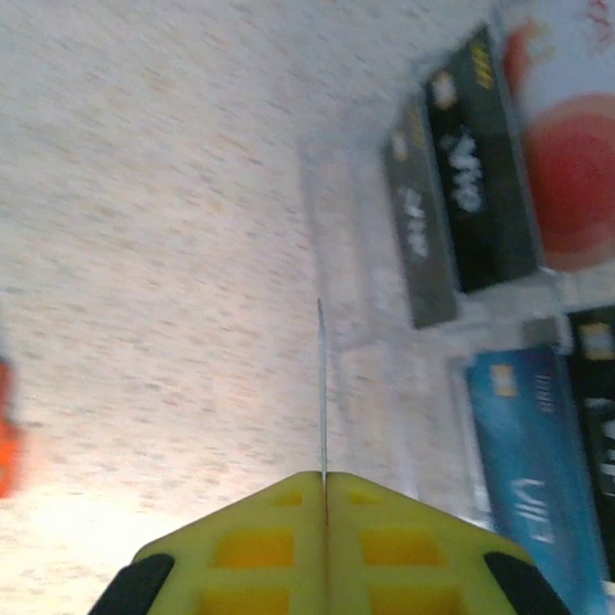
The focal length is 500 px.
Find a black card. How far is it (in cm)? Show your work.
Location: (478, 150)
Edges: (457, 50), (503, 280)
Span in pixels = √((503 - 457)² + (280 - 50)²) = 235 px
Actual span ≈ 8.3 cm
Distance from the camera = focal length × actual span / span in pixels = 500 × 8.3 / 235 = 17.7 cm
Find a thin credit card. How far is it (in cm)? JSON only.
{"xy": [527, 422], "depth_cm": 16.6}
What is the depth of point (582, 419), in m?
0.158
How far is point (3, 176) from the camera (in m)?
0.283
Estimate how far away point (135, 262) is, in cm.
27.0
